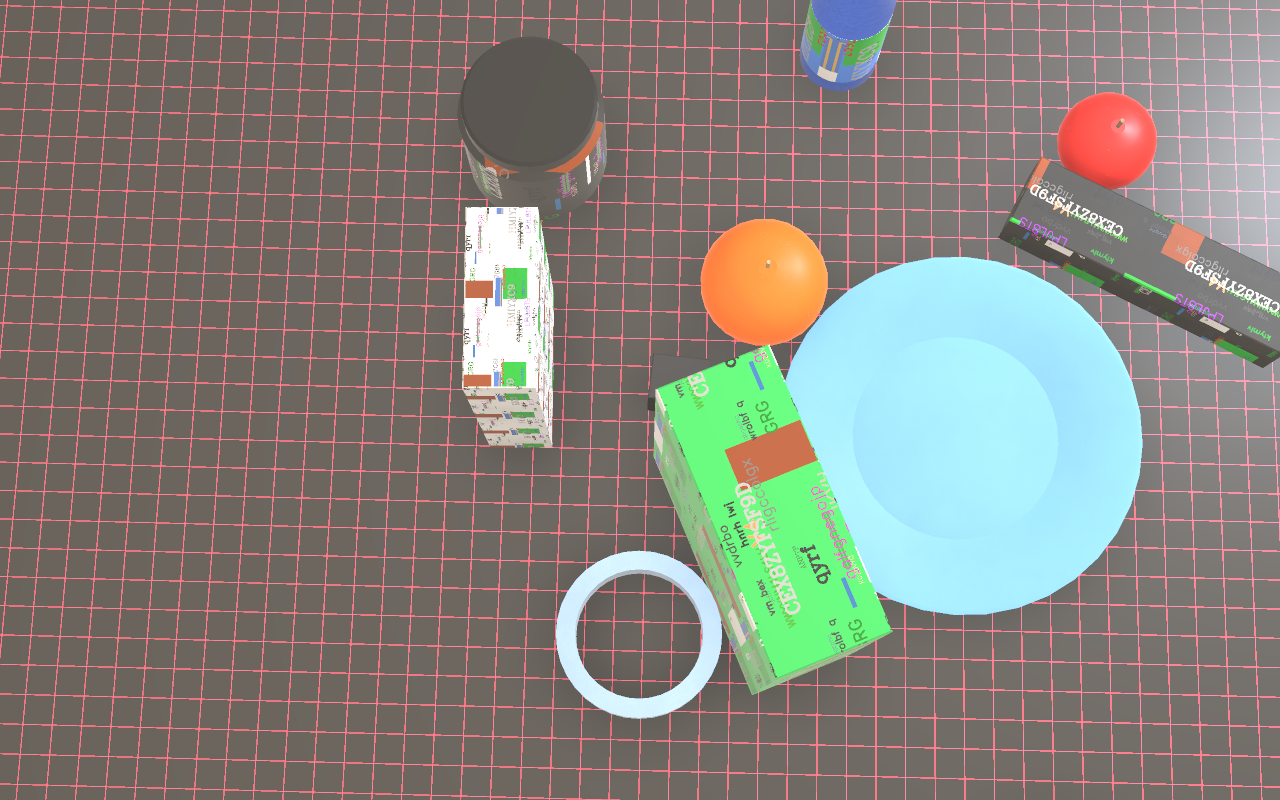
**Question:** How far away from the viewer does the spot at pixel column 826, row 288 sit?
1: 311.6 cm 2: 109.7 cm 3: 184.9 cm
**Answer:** 2

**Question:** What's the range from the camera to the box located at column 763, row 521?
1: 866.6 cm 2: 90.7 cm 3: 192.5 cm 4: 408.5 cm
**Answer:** 2

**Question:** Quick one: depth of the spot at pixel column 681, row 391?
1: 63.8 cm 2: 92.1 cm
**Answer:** 2

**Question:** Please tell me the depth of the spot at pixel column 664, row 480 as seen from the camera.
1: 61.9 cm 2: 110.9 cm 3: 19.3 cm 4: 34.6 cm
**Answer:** 2

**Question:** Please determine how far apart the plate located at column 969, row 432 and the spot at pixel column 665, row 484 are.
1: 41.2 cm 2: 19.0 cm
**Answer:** 2

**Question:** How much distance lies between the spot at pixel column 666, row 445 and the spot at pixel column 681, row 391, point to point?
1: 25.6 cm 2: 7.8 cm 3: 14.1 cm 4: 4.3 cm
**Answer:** 2

